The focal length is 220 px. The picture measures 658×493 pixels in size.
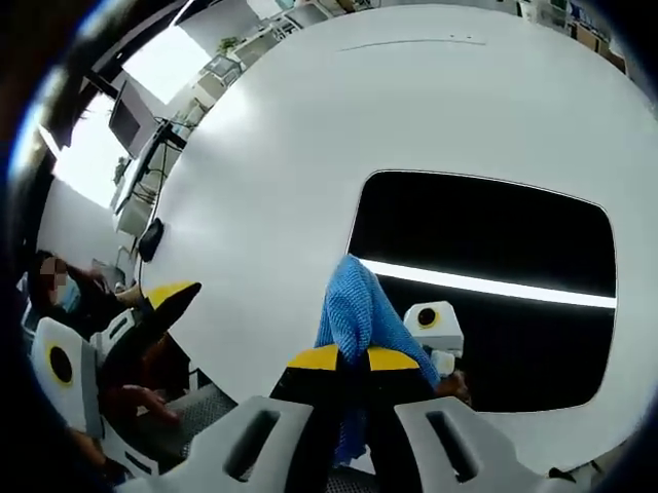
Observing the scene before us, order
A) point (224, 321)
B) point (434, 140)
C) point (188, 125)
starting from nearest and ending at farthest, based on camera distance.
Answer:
1. point (434, 140)
2. point (224, 321)
3. point (188, 125)

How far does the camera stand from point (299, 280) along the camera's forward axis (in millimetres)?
168

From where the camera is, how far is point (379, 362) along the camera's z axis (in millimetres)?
82

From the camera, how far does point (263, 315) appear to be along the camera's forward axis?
17.1cm

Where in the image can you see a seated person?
(72,293)

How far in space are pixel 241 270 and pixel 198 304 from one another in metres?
0.09

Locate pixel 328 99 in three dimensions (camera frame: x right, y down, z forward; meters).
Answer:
(-0.016, -0.199, 0.237)

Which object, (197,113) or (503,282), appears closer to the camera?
(503,282)

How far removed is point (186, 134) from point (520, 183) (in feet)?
15.70

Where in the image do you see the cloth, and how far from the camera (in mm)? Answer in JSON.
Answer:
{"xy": [355, 303], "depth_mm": 102}

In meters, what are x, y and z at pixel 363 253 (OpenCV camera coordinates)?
(0.016, 0.003, 0.152)

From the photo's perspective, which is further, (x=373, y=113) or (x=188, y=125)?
(x=188, y=125)

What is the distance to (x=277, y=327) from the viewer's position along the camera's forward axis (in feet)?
0.54

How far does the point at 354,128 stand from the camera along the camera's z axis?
0.653ft

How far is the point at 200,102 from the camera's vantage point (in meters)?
2.64

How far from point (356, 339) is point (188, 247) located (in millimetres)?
288

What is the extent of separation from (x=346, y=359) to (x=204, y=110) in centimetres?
458.6

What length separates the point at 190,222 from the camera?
0.927 feet

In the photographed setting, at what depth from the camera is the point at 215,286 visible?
208 mm
